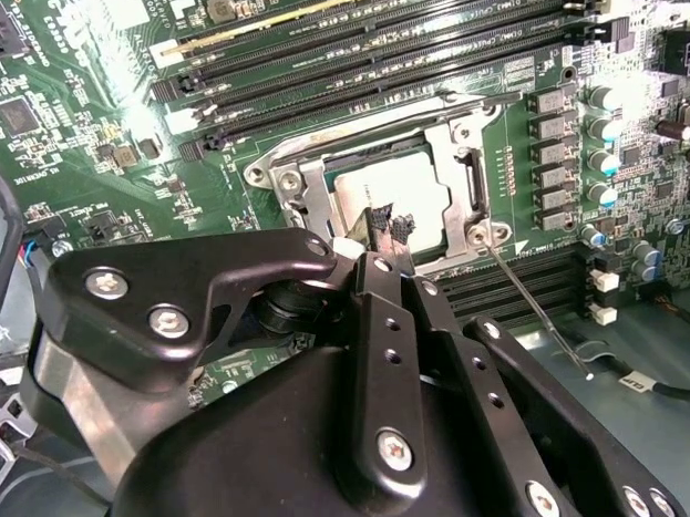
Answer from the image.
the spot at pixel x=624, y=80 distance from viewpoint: 16.8cm
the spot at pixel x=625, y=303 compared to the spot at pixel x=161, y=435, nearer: the spot at pixel x=161, y=435
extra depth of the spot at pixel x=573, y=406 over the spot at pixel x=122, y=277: 2.6cm
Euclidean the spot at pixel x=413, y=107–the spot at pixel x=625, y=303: 15.5cm
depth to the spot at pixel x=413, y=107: 16.5cm
